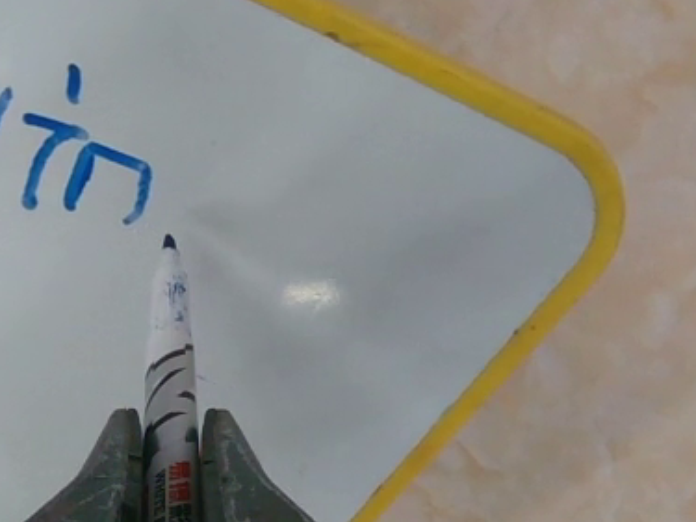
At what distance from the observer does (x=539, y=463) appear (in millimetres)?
390

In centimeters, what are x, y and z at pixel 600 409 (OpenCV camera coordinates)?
(11.5, 7.0, 39.7)

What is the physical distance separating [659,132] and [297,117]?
0.268m

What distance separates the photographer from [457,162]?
0.633 ft

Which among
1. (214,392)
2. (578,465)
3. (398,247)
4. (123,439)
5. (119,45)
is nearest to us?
(123,439)

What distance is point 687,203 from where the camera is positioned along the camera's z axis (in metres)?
0.409

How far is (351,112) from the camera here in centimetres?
18.8

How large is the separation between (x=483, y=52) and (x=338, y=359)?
216 millimetres

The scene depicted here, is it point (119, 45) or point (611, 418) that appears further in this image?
point (611, 418)

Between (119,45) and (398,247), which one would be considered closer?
(119,45)

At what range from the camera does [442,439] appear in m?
0.240

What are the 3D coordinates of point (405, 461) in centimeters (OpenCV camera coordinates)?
(1.7, 6.1, 24.6)

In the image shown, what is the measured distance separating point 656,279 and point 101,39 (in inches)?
11.97

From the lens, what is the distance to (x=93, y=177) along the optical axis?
0.199m

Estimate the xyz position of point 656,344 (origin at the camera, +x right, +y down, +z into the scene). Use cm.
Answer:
(14.1, 4.0, 40.3)

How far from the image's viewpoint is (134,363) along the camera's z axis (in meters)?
0.231

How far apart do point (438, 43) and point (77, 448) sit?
0.247m

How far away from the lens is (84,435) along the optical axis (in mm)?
249

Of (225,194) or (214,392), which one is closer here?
(225,194)

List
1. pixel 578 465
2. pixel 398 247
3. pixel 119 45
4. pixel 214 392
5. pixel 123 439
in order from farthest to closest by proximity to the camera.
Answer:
pixel 578 465
pixel 214 392
pixel 398 247
pixel 119 45
pixel 123 439

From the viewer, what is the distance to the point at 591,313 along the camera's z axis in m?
0.397
